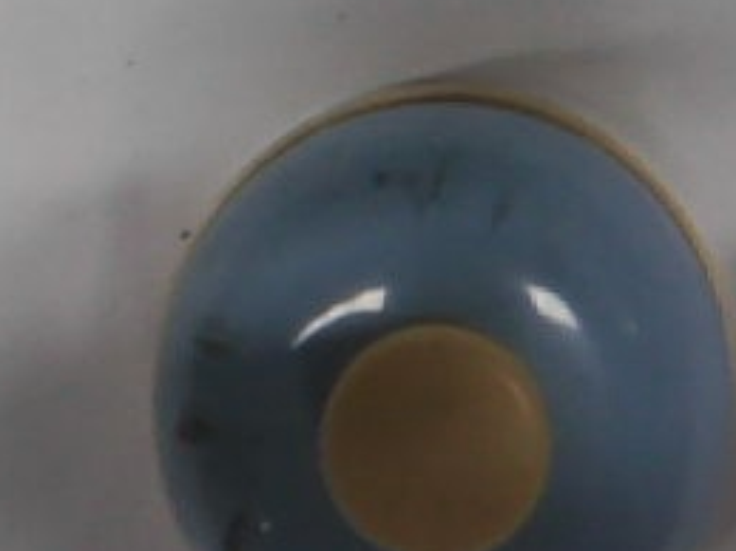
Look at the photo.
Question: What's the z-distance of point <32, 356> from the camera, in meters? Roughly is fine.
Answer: Seen from the camera, point <32, 356> lies at a depth of 0.17m.

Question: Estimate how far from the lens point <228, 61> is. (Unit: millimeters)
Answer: Along the camera's viewing axis, point <228, 61> is 163mm out.

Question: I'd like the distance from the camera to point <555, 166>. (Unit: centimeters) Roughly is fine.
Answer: Along the camera's viewing axis, point <555, 166> is 14cm out.

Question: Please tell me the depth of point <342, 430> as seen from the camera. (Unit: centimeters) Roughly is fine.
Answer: The camera is separated from point <342, 430> by 13cm.

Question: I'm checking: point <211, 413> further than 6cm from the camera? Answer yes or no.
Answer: Yes

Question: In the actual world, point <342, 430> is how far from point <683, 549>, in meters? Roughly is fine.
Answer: The estimated distance from point <683, 549> to point <342, 430> is 0.04m.

